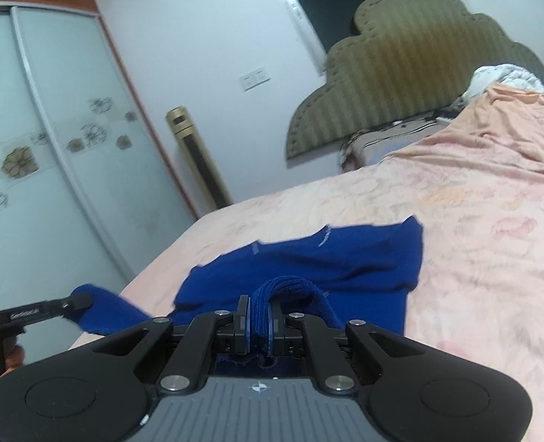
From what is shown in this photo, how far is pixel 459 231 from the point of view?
368mm

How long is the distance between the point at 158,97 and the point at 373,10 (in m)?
1.457

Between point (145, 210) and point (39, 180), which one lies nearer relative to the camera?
point (39, 180)

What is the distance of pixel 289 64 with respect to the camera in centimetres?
146.8

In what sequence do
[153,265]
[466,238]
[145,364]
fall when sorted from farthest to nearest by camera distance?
[153,265], [466,238], [145,364]

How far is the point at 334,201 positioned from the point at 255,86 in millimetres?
1162

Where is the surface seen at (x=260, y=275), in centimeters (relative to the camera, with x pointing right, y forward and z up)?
(-2.0, 49.9, -9.7)

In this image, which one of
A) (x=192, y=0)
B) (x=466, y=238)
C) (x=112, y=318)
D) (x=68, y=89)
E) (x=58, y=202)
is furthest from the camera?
(x=192, y=0)

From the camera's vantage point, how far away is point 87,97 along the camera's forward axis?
1.198 meters

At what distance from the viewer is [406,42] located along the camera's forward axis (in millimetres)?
1239

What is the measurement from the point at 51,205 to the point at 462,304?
51.89 inches

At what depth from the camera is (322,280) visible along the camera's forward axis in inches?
16.19

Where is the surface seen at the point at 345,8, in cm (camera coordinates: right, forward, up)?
(46.2, 130.9, 130.4)

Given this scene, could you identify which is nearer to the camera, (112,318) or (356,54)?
(112,318)

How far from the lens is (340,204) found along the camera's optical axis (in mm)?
667

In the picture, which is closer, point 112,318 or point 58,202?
point 112,318

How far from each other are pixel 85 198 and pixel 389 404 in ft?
4.422

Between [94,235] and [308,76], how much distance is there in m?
1.418

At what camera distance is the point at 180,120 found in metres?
1.430

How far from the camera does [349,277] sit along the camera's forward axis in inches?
15.57

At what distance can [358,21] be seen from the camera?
1.250 meters

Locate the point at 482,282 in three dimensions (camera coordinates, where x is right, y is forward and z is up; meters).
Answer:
(0.256, 0.264, -0.070)

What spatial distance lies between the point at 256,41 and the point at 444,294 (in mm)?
1661
